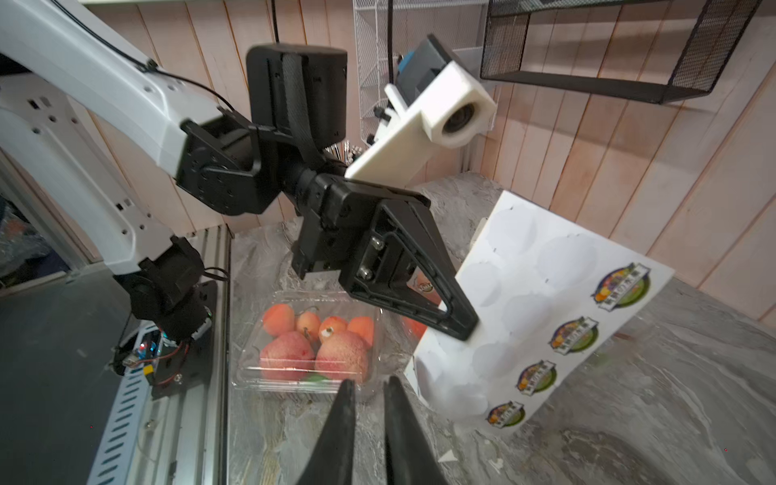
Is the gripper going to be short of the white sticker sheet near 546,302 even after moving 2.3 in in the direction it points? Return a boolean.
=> False
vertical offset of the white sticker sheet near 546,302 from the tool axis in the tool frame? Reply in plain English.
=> On the wrist cam picture, the white sticker sheet near 546,302 is away from where the fingers aim, vertically, by 0.5 in up.
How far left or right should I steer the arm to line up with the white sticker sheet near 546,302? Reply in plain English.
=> Lining my fingers up with the white sticker sheet near 546,302 takes a sideways move of 2.9 in right.
